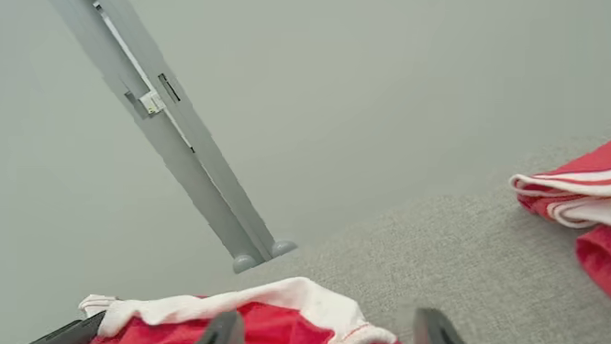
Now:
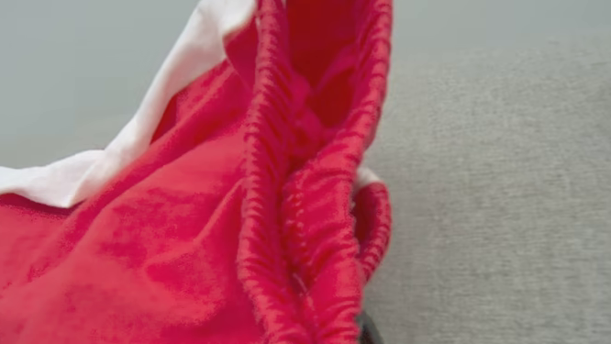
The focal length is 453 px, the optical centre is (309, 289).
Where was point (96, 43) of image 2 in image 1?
[82, 263]
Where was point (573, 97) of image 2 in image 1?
[467, 248]
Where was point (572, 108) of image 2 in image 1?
[467, 258]
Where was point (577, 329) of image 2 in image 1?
out of view
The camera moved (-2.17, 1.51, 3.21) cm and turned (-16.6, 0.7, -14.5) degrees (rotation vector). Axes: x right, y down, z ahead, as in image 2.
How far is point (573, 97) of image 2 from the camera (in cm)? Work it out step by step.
In image 1: (467, 248)
Lens distortion: small
With the camera's turn undone = (467, 248) rotated by (16.6, -0.7, 14.5) degrees = (492, 154)
Disparity in x = 492 - 573 = -81 px
Pixels from centre = 492 - 309 = 183 px
Depth = (focal length · move right - pixels from centre · move ahead) / disparity = (453 · (-2.17) - 183 · 3.21) / (-81) = (-983.01 - 587.43) / (-81) = -1570.44 / (-81) = 19.4 cm
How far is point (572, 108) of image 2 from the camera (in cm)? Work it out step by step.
In image 1: (467, 258)
Lens distortion: small
With the camera's turn undone = (467, 258) rotated by (16.6, -0.7, 14.5) degrees = (489, 165)
Disparity in x = 489 - 572 = -83 px
Pixels from centre = 489 - 309 = 180 px
Depth = (focal length · move right - pixels from centre · move ahead) / disparity = (453 · (-2.17) - 180 · 3.21) / (-83) = (-983.01 - 577.8) / (-83) = -1560.81 / (-83) = 18.8 cm
